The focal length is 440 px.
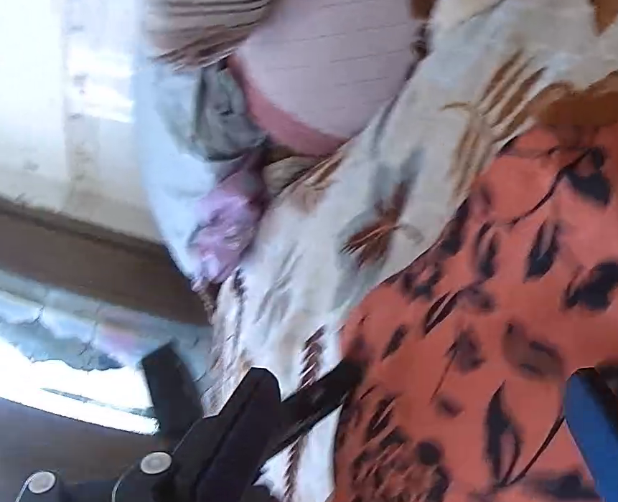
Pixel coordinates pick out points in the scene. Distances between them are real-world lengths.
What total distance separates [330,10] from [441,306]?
357 millimetres

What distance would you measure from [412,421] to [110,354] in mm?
1205

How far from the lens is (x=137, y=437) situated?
1105mm

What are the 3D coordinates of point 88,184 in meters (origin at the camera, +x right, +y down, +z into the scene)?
(-0.712, -0.201, 1.270)

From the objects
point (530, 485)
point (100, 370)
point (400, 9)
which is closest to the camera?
point (530, 485)

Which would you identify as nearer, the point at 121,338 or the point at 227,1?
the point at 227,1

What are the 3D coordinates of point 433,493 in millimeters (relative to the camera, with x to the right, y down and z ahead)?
(51, 112, 175)

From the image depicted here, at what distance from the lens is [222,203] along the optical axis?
69.3 cm

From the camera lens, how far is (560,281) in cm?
14.1

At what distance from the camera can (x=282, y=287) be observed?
0.61 m

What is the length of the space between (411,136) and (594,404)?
32.5cm

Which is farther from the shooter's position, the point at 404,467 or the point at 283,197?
the point at 283,197

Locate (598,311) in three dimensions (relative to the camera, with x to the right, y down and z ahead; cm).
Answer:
(9.4, 2.1, 12.2)

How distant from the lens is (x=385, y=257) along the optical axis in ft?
1.21

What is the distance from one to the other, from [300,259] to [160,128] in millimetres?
426

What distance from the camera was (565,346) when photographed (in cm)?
13.2

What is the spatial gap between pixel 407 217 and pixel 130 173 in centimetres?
109.0

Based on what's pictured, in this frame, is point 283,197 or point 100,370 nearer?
point 283,197

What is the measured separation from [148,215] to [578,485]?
1425 millimetres

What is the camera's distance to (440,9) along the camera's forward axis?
1.151 ft

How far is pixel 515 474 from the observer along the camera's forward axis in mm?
136

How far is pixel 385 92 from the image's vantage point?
0.48 meters

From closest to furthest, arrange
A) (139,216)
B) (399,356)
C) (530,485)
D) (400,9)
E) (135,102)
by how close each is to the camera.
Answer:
1. (530,485)
2. (399,356)
3. (400,9)
4. (135,102)
5. (139,216)
